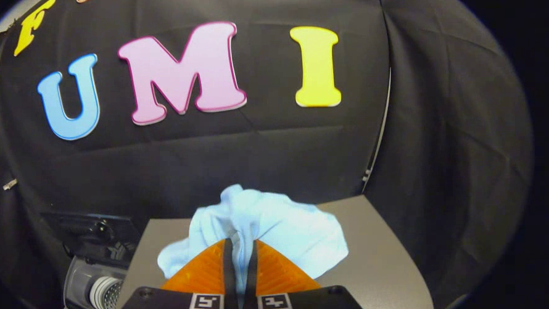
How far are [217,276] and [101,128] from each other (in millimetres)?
671

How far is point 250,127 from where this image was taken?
23.47 inches

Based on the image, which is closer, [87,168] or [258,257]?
[258,257]

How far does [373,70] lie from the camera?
0.596 m

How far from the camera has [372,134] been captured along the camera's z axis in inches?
28.09

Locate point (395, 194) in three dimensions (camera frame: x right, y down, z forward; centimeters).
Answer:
(49.1, 17.6, 69.5)

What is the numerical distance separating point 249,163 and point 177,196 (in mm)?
293

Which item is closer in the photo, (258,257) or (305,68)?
(258,257)

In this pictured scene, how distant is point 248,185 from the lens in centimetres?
68.4

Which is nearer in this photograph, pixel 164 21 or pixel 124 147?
pixel 164 21

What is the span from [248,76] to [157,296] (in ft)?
1.877

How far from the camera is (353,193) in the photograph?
83.4 centimetres

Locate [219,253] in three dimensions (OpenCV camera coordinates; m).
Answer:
(-0.033, 0.073, 0.112)

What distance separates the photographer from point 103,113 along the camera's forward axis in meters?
0.452

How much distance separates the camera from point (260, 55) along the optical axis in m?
0.506

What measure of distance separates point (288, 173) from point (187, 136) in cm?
36.5

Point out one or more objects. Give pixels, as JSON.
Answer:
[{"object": "washing machine", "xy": [97, 289]}, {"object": "pale blue cloth", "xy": [269, 227]}]

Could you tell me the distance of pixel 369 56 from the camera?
1.872 ft
